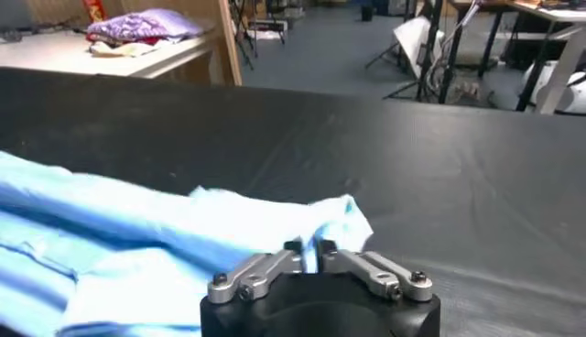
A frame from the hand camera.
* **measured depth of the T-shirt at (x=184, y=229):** 0.8 feet.
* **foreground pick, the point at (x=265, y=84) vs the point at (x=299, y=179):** The point at (x=299, y=179).
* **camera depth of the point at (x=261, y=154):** 1.4 feet.
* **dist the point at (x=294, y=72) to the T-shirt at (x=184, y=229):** 10.3 feet.
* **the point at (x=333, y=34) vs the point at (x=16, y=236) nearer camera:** The point at (x=16, y=236).
